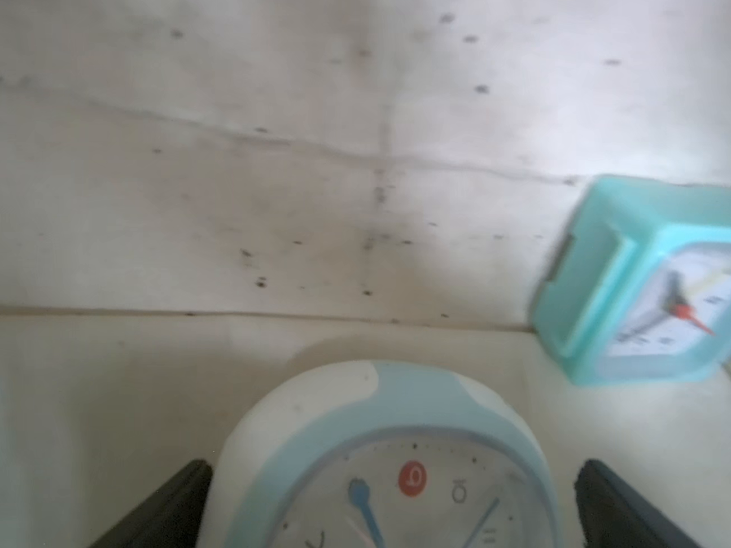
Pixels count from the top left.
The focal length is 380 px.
<question>Distance of pixel (521, 79) from camera < 7 in? True or false?</question>
<answer>True</answer>
<question>how far away is pixel (113, 29) from the camera in this shot
Answer in inches. Digits only.</question>
<answer>3.0</answer>
<question>So how far away from us is pixel (468, 80) in this picture in inches? Digits only.</question>
<answer>3.2</answer>
<question>Pixel (301, 35) closer than pixel (576, 465)? True or false?</question>
<answer>True</answer>
<question>How distant is pixel (113, 29) from pixel (434, 74) in inches? Digits only.</question>
<answer>2.5</answer>
<question>What's the distance from my viewpoint to pixel (434, 74) in inches? Digits only.</question>
<answer>3.2</answer>
